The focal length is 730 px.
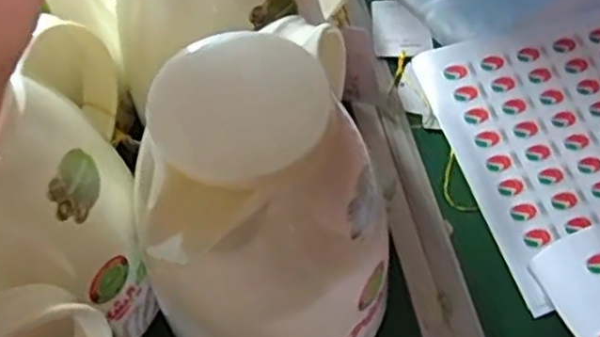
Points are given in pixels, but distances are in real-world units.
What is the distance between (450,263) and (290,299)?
176 millimetres

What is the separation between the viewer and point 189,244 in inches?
12.25

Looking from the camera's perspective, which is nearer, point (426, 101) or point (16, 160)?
point (16, 160)

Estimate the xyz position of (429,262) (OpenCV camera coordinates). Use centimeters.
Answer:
(9.0, 6.5, 50.5)

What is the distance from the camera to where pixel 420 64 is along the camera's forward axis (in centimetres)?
59.5

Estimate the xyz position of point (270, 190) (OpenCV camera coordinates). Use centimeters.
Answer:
(-1.3, 1.0, 32.0)

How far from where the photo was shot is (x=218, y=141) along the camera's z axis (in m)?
0.320

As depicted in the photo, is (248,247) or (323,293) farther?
(323,293)

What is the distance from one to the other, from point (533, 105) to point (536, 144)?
0.118 feet

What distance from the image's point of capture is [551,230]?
0.510 metres

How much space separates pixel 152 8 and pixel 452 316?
0.894 ft

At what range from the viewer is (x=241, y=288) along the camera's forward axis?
351mm

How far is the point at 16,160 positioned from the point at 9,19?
7.6 cm

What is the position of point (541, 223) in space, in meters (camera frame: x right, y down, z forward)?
(0.172, 0.039, 0.514)

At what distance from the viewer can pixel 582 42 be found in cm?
59.5

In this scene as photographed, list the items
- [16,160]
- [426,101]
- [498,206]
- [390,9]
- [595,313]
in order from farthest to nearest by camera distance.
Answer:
[390,9] > [426,101] > [498,206] > [595,313] > [16,160]

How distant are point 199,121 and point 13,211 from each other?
108 mm

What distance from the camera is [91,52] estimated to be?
1.597ft

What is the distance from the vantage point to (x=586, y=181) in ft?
1.742

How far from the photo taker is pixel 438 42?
0.607 metres

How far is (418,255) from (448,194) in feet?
0.180

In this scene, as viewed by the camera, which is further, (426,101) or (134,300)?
(426,101)

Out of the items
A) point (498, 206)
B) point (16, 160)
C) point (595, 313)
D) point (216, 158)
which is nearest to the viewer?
point (216, 158)
